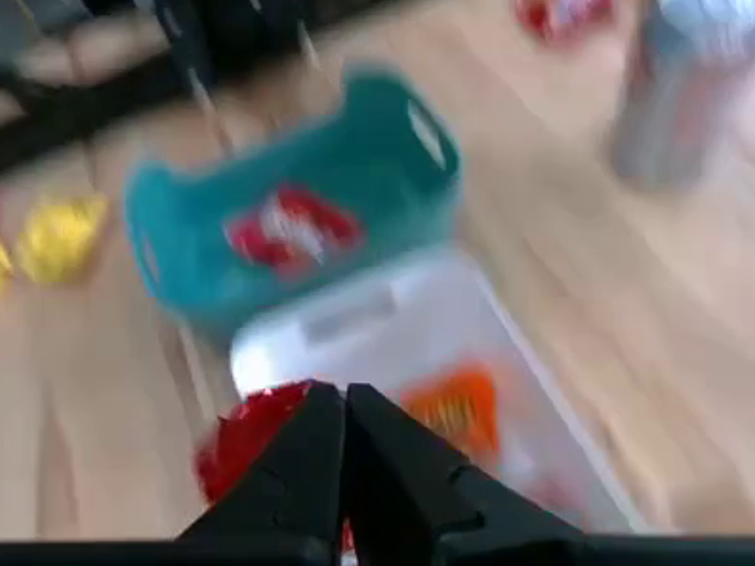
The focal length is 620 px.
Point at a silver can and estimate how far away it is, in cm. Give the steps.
Position in the image: (708, 29)
Edges: (634, 43), (734, 98)
Size in the image = √((734 - 634)² + (98 - 43)²) = 114 px
Physical size ≈ 6.3 cm
Depth = focal length · physical size / size in the image = 620 · 6.3 / 114 = 34.3 cm
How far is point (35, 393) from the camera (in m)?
0.45
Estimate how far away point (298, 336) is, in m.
0.35
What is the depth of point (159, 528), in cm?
37.5
